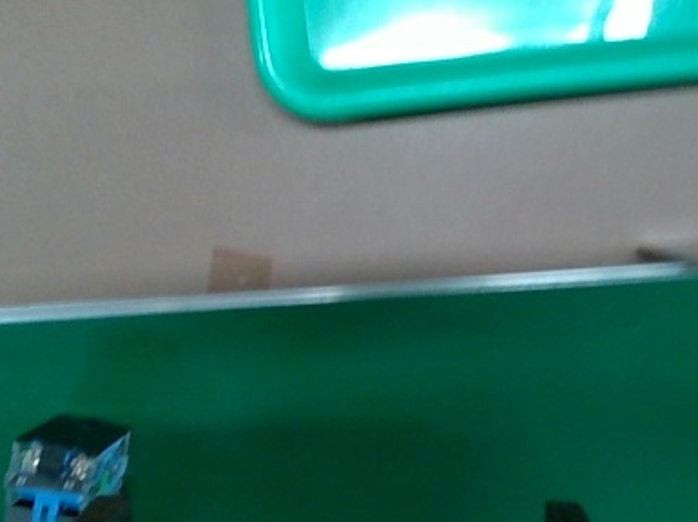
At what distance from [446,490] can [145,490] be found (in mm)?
118

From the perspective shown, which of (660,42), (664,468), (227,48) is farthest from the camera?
(227,48)

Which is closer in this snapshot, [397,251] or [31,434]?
[31,434]

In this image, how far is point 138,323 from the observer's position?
0.890 ft

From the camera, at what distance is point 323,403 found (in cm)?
26.8

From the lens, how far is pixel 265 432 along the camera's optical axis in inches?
10.69

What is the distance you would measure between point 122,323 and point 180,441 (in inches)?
2.00

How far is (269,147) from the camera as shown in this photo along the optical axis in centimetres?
32.6

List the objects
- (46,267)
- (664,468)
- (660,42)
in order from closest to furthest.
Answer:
(664,468), (660,42), (46,267)

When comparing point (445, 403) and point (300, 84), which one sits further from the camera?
point (300, 84)

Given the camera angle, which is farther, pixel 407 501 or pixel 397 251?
pixel 397 251

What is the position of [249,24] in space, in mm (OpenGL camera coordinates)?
(-42, 100, -298)

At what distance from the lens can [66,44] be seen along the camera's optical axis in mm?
330

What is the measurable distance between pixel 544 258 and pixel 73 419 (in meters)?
0.21

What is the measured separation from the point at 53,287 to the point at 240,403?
0.436 feet

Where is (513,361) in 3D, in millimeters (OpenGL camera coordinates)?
(62, -38, -259)

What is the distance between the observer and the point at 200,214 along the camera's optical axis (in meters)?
0.33

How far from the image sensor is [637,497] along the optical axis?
260 mm

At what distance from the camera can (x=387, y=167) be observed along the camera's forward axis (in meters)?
0.32

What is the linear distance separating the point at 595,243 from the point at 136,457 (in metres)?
0.22

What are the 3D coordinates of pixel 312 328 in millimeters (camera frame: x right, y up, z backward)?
(-13, -25, -265)

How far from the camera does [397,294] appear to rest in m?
0.26

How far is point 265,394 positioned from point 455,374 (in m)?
0.07
